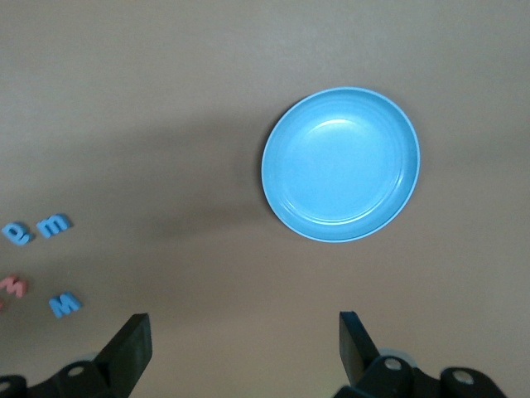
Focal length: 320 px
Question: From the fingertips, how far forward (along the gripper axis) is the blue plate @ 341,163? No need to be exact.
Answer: 264 mm.

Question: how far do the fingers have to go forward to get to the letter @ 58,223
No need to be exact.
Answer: 273 mm.

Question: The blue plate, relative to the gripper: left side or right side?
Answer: Right.

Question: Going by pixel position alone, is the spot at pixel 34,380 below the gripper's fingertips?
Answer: Yes.

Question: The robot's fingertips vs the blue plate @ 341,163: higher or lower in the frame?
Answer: Lower.

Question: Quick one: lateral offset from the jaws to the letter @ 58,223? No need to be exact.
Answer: Left 271 mm.

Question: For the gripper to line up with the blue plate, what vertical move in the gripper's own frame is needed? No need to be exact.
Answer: Up 77 mm.

